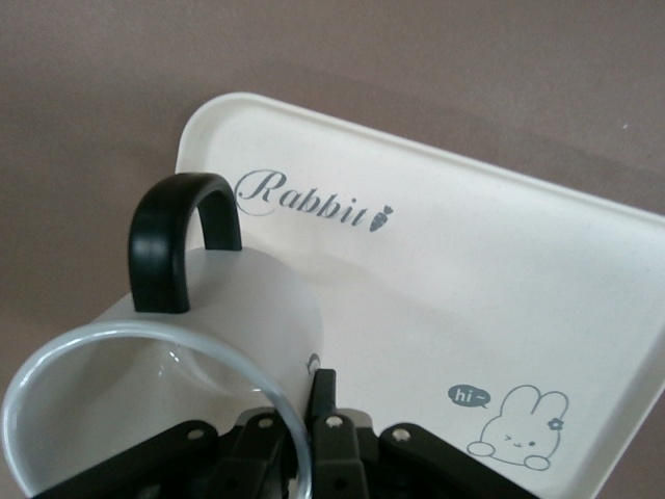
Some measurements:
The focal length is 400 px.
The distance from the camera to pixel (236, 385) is 199 millimetres.
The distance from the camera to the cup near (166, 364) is 189 millimetres.
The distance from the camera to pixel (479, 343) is 245 millimetres.
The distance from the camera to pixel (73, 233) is 234 millimetres.
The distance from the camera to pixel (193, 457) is 105 millimetres.
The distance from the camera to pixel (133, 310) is 118 millimetres.
